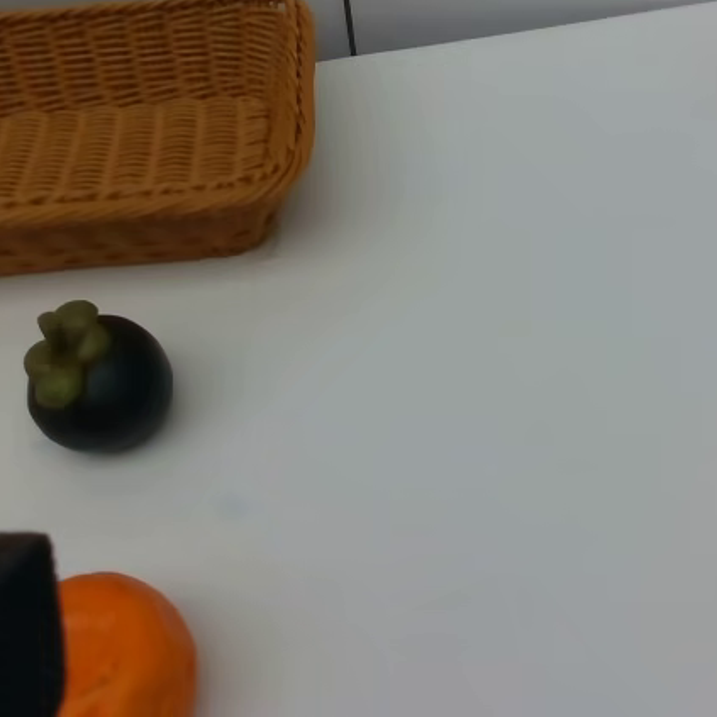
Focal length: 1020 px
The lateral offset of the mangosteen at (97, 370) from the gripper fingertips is 129 millimeters to the left.
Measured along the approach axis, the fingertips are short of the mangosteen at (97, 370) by 303 millimeters.
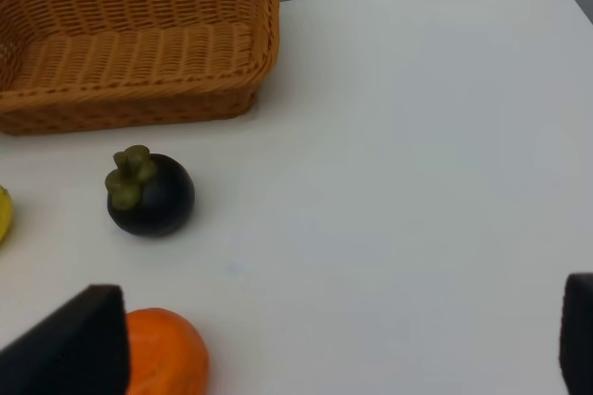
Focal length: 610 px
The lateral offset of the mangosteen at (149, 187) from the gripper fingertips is 128 millimeters to the left.
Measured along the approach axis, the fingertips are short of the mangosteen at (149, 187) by 302 millimeters.
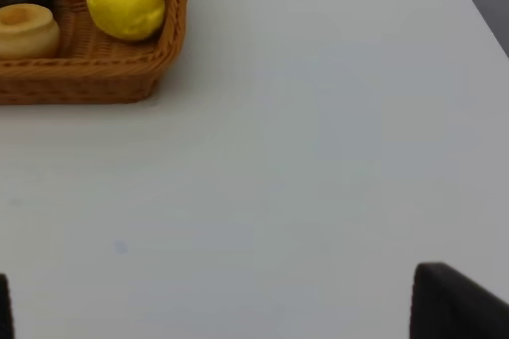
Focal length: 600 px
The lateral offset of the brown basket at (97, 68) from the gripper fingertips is 81 millimeters to the left.
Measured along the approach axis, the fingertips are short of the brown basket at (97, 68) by 393 millimeters.
